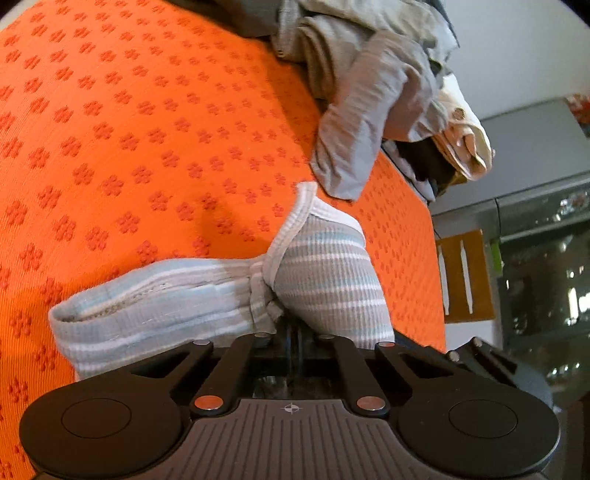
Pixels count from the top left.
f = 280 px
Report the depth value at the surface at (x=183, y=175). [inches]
The surface at (x=183, y=175) sits about 5.9 inches away.
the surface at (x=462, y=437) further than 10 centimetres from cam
No.
